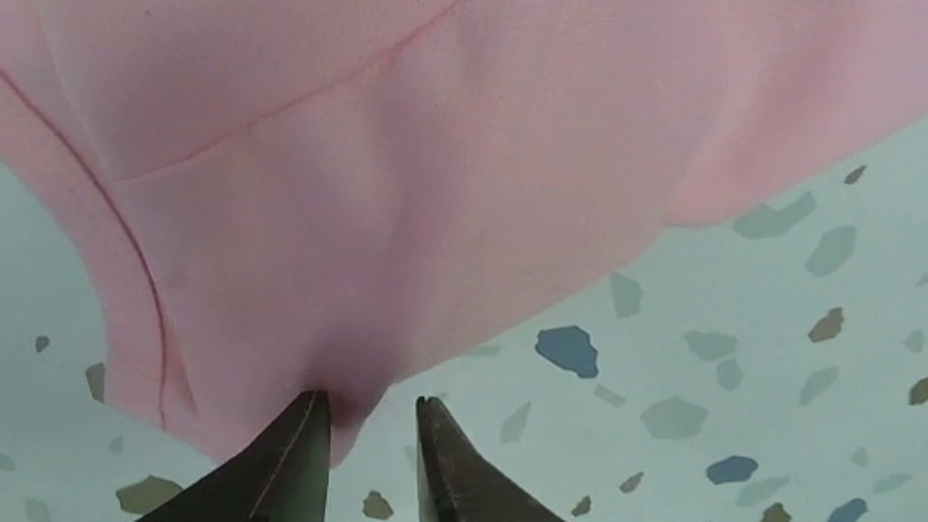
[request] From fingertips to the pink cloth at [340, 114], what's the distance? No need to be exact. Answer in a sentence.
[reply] The pink cloth at [340, 114] is located 6 centimeters from the end effector's fingertips.
